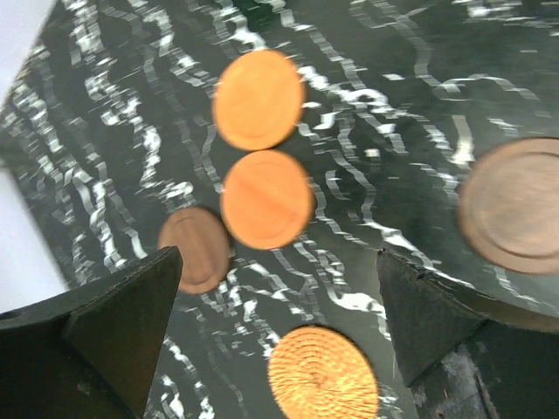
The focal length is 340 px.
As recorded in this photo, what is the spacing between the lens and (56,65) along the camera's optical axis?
0.450m

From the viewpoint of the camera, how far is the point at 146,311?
0.114 metres

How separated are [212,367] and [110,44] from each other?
387 mm

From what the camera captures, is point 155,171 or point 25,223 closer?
point 155,171

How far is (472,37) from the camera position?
0.777 feet

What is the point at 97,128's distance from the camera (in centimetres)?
41.7

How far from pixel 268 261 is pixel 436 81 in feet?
0.659

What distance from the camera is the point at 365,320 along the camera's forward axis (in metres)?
0.278

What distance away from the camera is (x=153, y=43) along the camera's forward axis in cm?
37.0

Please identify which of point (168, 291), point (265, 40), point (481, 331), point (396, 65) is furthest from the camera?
point (265, 40)

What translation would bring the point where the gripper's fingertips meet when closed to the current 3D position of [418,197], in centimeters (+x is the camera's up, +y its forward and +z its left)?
(3.1, 10.7, -10.6)

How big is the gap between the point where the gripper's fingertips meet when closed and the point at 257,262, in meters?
0.176

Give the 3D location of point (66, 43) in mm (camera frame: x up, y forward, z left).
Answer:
(221, 438, 278)

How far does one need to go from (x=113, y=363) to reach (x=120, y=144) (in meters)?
0.359

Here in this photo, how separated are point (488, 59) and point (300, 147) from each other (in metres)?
0.151

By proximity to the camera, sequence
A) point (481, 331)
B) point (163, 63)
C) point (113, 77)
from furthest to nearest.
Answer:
point (113, 77)
point (163, 63)
point (481, 331)

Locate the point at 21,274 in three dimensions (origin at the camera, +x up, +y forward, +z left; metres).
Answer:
(-0.086, 0.468, 0.360)

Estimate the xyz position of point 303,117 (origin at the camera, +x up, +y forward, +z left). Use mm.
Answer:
(83, 295, -20)

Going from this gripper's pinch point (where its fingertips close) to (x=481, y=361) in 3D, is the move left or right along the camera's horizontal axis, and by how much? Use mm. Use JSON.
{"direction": "right", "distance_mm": 44}

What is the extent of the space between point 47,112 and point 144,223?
9.27 inches

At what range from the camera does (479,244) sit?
236 millimetres

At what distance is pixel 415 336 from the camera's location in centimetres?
10.6

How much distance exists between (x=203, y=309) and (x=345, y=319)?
0.491 feet

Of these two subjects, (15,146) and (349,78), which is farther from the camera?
(15,146)

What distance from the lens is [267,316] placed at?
12.53 inches

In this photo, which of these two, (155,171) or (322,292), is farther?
(155,171)

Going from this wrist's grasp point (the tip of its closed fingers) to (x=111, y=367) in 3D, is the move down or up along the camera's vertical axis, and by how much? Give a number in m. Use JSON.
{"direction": "down", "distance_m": 0.023}
